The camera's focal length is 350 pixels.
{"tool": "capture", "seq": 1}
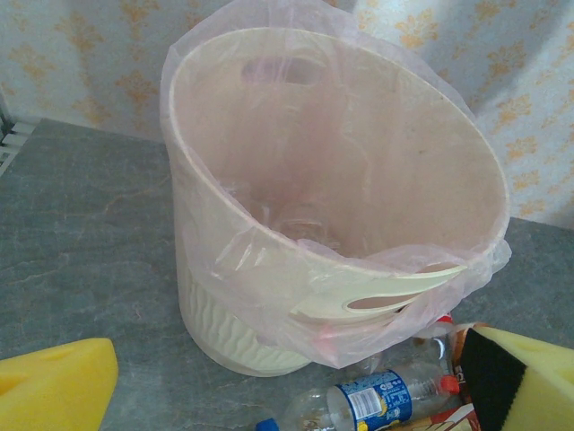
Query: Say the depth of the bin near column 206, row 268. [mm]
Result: about 192mm
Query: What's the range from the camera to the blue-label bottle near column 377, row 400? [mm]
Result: about 382mm
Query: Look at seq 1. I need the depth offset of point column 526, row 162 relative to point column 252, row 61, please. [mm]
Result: about 312mm
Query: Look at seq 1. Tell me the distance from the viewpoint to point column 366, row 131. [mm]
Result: about 390mm
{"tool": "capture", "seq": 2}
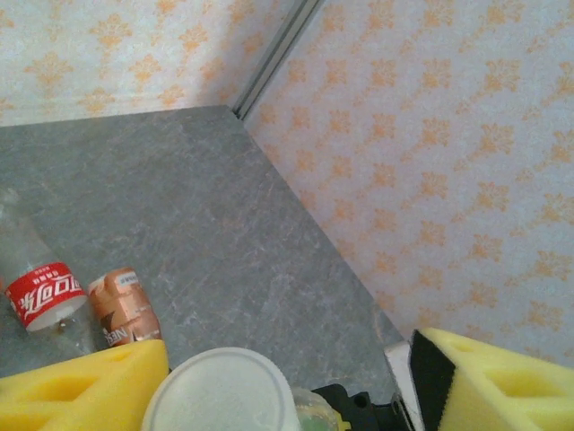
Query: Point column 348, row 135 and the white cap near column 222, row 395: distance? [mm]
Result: about 677mm
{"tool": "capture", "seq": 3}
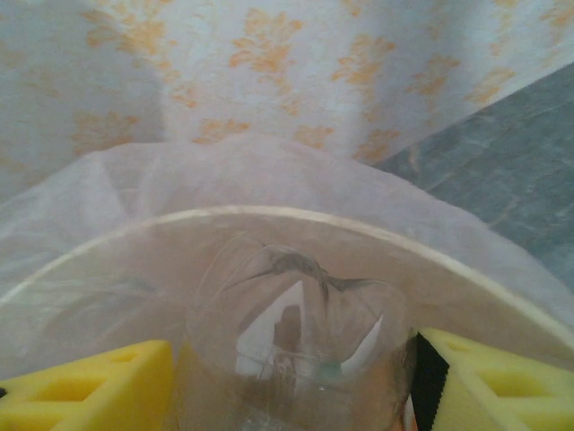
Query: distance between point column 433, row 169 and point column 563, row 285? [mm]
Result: about 171mm
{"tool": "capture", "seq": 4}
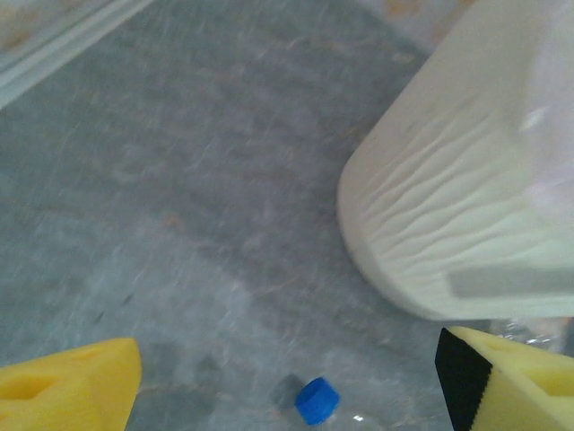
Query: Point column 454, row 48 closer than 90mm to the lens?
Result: no
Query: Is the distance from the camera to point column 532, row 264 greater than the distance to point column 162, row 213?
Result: no
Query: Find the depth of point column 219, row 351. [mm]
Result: about 283mm
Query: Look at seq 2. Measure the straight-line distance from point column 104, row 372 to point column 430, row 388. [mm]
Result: about 72mm
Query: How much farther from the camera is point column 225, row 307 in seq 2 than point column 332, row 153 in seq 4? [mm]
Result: 137mm
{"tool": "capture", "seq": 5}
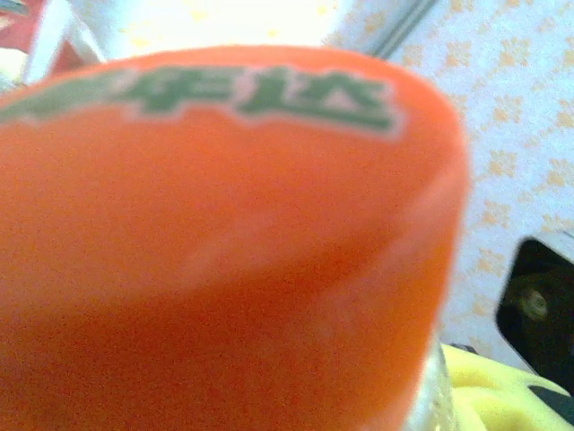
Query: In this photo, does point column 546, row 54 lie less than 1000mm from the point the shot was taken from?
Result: yes
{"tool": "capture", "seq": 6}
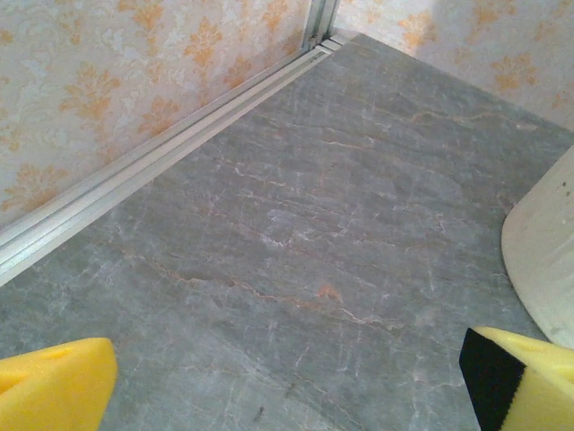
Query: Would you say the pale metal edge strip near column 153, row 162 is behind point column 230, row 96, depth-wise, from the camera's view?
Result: no
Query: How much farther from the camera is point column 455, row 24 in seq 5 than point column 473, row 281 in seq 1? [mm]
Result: 443mm
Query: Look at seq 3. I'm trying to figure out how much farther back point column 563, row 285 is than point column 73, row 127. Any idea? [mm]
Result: about 65mm
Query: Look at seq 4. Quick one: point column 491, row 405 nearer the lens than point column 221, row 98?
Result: yes
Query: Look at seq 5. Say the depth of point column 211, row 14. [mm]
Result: about 521mm
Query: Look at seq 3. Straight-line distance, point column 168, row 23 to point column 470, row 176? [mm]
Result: about 344mm
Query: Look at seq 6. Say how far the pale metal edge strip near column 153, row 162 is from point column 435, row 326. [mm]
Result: about 270mm
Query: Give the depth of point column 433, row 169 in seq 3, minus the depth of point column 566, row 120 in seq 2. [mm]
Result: -81mm
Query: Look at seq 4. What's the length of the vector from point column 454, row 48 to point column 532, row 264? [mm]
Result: about 139mm
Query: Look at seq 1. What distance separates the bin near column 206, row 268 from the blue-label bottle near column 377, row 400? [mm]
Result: about 294mm
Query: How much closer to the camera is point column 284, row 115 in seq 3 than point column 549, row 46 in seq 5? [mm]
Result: 237mm
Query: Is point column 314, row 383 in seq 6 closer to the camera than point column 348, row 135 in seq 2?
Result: yes
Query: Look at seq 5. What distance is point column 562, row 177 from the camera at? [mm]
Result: about 573mm
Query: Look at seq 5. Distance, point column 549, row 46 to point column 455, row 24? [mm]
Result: about 167mm
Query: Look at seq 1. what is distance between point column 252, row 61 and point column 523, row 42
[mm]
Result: about 392mm
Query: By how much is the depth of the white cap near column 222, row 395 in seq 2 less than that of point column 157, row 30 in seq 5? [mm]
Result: 422mm
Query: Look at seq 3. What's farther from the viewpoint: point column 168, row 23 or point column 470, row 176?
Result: point column 470, row 176
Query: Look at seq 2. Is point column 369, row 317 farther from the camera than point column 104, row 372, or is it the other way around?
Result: point column 369, row 317
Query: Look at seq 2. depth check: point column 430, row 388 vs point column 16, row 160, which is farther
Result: point column 16, row 160
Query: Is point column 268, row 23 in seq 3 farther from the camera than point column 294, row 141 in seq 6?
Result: no
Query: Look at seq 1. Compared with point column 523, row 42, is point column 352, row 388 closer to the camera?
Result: yes
